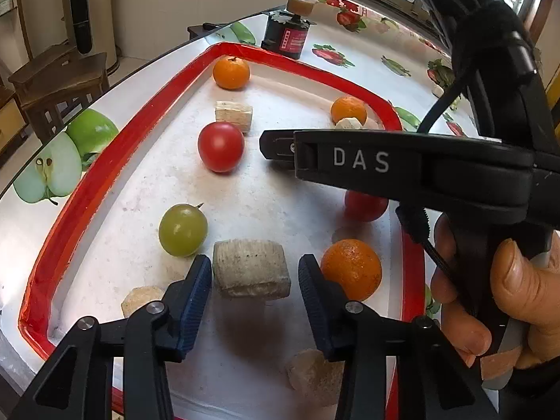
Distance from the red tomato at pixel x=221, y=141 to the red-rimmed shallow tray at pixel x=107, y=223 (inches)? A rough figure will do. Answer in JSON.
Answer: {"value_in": 3}
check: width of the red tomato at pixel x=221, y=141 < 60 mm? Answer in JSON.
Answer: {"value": true}
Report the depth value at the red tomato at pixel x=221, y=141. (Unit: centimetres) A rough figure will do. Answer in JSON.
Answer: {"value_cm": 15}
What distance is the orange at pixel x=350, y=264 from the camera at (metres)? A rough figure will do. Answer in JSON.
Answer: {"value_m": 0.11}
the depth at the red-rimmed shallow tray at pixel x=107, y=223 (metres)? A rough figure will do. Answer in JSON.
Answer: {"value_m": 0.13}
